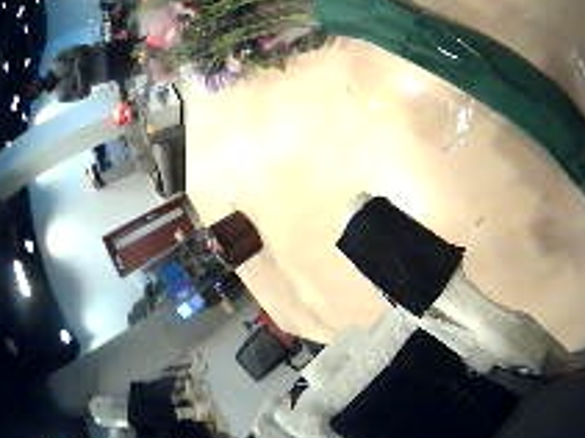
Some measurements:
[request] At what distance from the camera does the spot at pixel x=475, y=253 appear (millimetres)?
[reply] approx. 158 millimetres
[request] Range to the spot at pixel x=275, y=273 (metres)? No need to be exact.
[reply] approx. 0.55 metres
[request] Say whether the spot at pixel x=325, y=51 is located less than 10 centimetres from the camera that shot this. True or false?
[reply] false
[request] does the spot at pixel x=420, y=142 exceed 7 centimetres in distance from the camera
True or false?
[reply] true
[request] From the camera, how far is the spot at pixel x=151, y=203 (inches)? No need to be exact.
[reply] approx. 156 inches
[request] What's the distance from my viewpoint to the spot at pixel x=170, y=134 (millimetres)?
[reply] approx. 2658 millimetres
